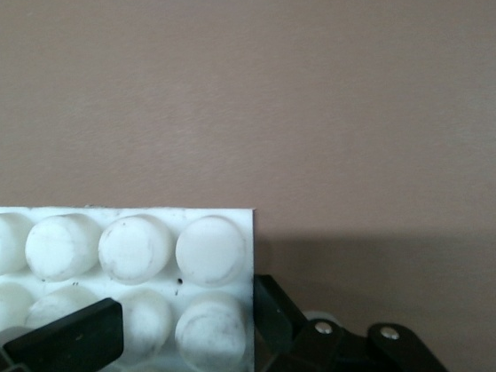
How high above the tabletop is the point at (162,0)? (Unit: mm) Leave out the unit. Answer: 0
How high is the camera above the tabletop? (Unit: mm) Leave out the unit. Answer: 161
